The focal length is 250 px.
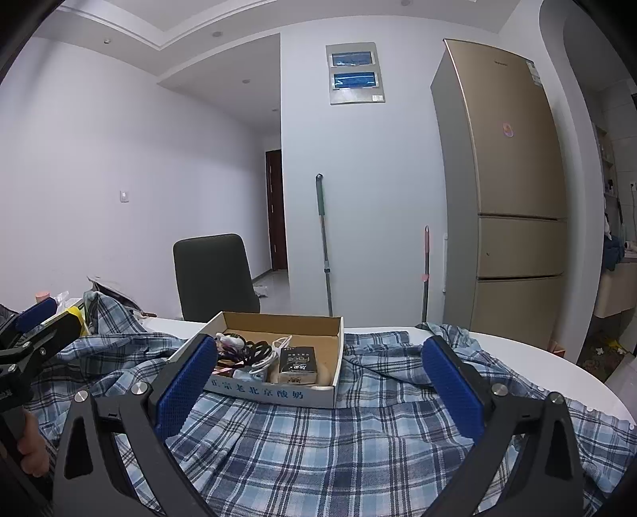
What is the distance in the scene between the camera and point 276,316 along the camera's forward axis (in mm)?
438

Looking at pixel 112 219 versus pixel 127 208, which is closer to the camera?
pixel 112 219

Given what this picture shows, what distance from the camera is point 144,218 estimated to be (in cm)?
164.7

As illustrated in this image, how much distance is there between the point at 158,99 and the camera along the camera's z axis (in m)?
1.511

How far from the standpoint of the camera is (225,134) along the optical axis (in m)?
2.745

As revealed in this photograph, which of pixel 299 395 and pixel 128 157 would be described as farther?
pixel 128 157

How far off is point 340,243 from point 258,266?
2739 mm

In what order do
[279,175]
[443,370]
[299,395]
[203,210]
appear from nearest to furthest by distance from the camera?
[443,370] → [299,395] → [203,210] → [279,175]

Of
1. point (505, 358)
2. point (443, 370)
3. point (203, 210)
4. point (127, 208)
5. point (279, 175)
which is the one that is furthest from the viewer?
point (279, 175)

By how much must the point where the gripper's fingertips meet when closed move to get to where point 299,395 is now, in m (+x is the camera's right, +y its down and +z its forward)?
(-0.022, 0.116, 0.128)

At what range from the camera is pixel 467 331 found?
382 millimetres

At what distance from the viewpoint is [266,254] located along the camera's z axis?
13.813 feet

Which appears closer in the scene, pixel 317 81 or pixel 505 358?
pixel 505 358

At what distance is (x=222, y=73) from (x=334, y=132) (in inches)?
58.87

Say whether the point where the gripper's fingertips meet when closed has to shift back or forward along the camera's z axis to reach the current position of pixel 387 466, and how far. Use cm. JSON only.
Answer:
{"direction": "forward", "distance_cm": 3.3}

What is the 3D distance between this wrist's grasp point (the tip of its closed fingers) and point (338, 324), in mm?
305

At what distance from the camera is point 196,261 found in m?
1.021

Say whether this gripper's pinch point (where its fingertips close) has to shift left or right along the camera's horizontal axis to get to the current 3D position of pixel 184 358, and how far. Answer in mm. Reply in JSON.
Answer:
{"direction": "left", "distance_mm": 54}

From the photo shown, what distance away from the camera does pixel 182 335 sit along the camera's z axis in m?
0.454

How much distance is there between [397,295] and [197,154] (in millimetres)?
2439

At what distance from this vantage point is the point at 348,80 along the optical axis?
1165mm

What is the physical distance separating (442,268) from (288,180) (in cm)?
104.0

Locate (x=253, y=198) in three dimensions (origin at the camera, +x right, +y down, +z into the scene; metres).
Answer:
(-1.012, -1.059, 3.689)

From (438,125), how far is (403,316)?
45.86 inches

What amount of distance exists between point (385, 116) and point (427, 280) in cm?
94.7

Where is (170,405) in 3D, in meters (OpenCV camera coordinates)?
(-0.049, 0.047, 0.061)

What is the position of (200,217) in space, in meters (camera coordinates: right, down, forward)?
(-1.281, -0.525, 2.442)
